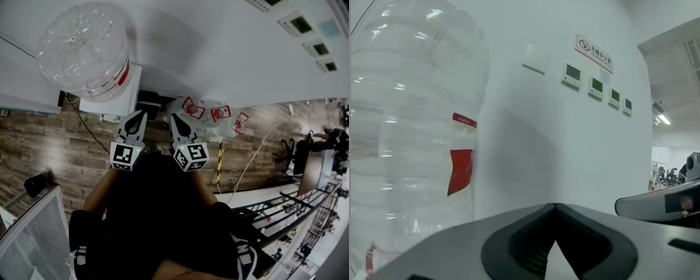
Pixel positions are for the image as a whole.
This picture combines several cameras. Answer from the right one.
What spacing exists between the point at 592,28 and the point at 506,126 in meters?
0.73

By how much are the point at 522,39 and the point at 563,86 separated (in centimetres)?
23.2

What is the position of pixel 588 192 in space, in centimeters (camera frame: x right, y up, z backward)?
(24.1, -21.2, -43.7)

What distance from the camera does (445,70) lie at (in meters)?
0.13

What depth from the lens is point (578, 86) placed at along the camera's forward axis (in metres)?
0.46

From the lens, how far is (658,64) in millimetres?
1502

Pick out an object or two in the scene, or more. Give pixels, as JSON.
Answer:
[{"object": "jug", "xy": [402, 139]}]

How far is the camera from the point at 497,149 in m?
0.37

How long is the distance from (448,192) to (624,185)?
71.2 centimetres

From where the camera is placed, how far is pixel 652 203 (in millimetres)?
84

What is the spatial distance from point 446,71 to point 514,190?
0.34 meters

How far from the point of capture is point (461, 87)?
0.508 ft

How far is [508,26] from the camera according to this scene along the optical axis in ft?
1.29

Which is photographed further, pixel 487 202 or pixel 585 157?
pixel 585 157

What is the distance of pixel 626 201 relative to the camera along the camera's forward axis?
0.11 meters

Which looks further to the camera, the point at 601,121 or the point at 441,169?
the point at 601,121

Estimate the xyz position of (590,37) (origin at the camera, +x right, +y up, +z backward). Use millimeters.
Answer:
(306, 545, -501)

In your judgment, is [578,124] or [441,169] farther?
[578,124]
